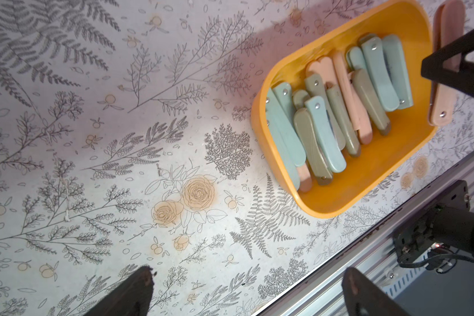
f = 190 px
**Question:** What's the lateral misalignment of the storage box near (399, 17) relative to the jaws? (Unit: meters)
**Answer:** Right: 0.179 m.

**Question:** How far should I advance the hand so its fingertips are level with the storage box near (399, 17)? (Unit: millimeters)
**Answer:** 220 mm.

